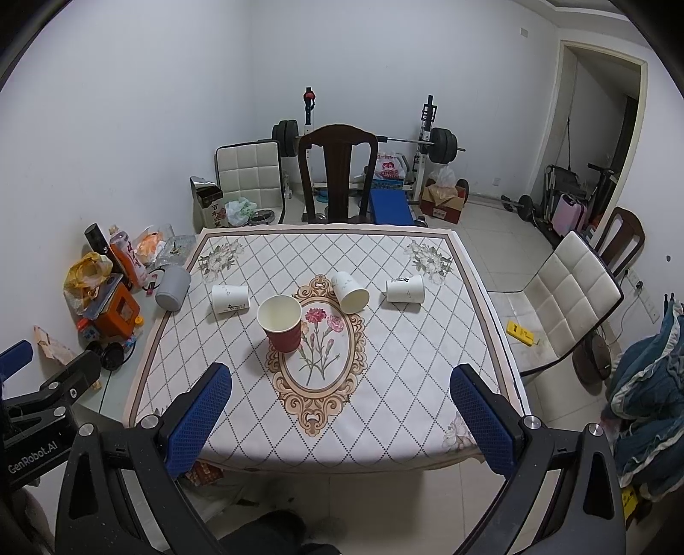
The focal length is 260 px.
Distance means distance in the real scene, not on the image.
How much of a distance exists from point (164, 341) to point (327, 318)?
0.434 m

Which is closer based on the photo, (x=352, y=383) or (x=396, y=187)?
(x=352, y=383)

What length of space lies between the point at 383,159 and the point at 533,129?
1.850 meters

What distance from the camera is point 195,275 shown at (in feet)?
2.390

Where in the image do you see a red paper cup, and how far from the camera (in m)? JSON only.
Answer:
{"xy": [281, 322], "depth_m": 0.514}

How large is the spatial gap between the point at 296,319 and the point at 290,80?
2.235 metres

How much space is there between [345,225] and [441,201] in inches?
64.75

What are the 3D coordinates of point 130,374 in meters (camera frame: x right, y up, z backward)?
(-0.541, -0.219, -0.496)

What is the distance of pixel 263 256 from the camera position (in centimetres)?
77.9

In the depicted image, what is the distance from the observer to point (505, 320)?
0.993 meters

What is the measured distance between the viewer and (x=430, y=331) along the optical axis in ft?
1.981

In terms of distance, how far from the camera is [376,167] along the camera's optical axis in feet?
6.900

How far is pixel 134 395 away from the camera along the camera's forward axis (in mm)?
454

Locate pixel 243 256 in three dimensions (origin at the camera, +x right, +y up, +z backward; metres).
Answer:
(-0.298, 0.105, -0.781)

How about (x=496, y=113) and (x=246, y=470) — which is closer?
(x=246, y=470)

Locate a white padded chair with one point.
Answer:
(568, 294)

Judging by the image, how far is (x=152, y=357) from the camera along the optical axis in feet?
1.742

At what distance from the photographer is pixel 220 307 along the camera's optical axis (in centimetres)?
59.5
